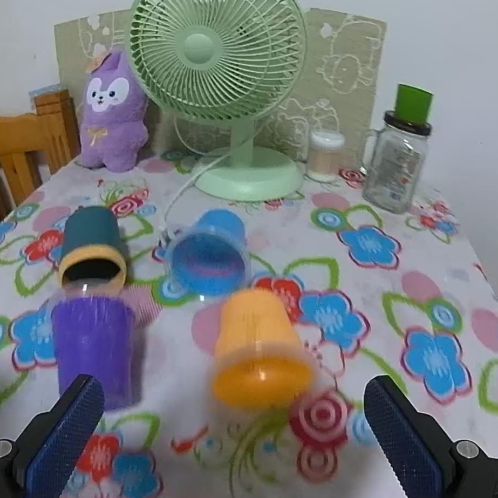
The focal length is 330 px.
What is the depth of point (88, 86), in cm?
46.7
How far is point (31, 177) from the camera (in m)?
0.645
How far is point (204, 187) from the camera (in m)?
0.469
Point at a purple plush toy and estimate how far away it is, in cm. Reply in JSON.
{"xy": [111, 115], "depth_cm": 46.6}
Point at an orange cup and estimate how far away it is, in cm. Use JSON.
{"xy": [258, 349], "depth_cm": 19.5}
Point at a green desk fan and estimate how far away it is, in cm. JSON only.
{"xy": [219, 68], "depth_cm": 30.1}
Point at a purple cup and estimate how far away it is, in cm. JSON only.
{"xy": [95, 349], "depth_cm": 20.7}
